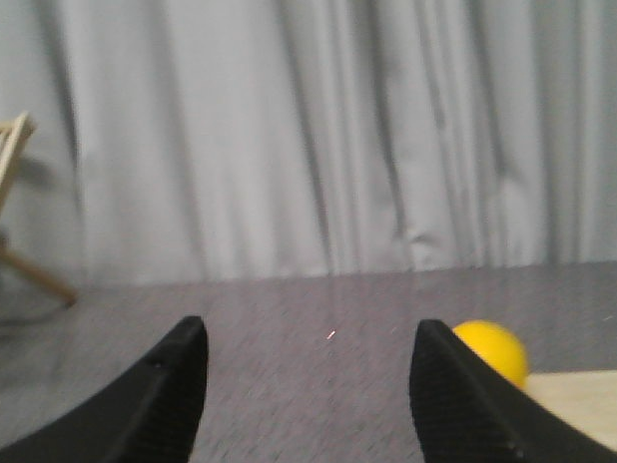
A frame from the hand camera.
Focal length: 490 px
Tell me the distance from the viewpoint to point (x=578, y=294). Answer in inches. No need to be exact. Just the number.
26

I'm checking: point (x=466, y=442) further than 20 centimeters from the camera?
Nope.

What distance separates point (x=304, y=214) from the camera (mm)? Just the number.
741

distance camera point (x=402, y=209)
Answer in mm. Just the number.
756

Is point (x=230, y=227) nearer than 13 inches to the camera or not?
Nope.

